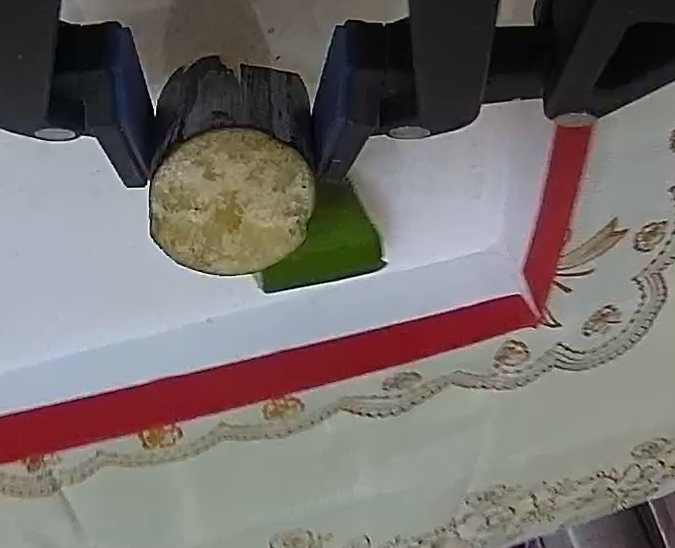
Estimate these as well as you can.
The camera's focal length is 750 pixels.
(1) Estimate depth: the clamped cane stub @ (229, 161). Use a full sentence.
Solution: Along the camera's viewing axis, the clamped cane stub @ (229, 161) is 13.2 cm out.
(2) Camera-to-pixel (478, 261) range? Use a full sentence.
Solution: Looking through the camera, pixel (478, 261) is about 26.6 cm away.
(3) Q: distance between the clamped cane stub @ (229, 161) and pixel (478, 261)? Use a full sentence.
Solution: The distance from the clamped cane stub @ (229, 161) to pixel (478, 261) is 15.1 cm.
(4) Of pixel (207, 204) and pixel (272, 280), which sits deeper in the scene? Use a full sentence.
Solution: As for pixel (207, 204) and pixel (272, 280), the farther away is pixel (272, 280).
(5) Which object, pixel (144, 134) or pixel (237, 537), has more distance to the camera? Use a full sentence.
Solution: Checking pixel (144, 134) against pixel (237, 537), the farther from the camera turns out to be pixel (237, 537).
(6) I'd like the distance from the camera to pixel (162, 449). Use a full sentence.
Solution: Pixel (162, 449) is at a depth of 31.1 cm.
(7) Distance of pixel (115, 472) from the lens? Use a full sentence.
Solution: Measured from the camera, pixel (115, 472) is 31.6 cm away.
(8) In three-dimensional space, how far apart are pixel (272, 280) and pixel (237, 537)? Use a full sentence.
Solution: The 3D distance between pixel (272, 280) and pixel (237, 537) comes to 23.7 cm.
